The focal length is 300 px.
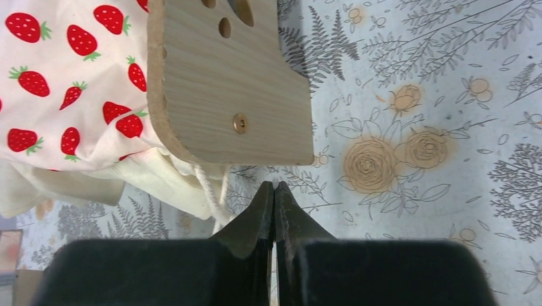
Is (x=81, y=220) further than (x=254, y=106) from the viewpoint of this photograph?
Yes

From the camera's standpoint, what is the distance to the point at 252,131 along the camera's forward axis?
182mm

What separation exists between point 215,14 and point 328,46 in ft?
0.39

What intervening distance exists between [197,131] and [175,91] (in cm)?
2.1

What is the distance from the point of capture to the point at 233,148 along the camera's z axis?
16.5 centimetres

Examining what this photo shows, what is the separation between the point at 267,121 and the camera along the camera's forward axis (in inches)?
7.74

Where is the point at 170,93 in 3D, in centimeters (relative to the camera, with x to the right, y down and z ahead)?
(-4.5, -2.7, 13.3)

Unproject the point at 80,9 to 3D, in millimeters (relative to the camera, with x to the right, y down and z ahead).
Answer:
(-108, -82, 169)

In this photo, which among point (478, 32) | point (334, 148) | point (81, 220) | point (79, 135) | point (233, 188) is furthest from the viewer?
point (81, 220)

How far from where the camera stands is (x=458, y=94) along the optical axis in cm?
19.6

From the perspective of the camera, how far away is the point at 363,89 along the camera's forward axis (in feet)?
0.76

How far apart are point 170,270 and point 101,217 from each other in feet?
1.57

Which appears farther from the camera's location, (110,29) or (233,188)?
(233,188)

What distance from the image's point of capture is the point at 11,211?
0.30 meters

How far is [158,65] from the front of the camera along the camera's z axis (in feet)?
0.44

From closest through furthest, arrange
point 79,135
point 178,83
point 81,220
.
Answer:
point 178,83 → point 79,135 → point 81,220

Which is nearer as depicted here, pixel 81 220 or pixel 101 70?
pixel 101 70

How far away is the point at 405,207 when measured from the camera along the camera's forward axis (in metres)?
0.21

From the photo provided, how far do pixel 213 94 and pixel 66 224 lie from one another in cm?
48.6

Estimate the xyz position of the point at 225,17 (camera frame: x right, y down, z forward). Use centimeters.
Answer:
(-2.6, -7.8, 17.0)

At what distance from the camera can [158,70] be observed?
0.13 metres

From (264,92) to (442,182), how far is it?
0.14m

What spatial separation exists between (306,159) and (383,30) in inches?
4.58
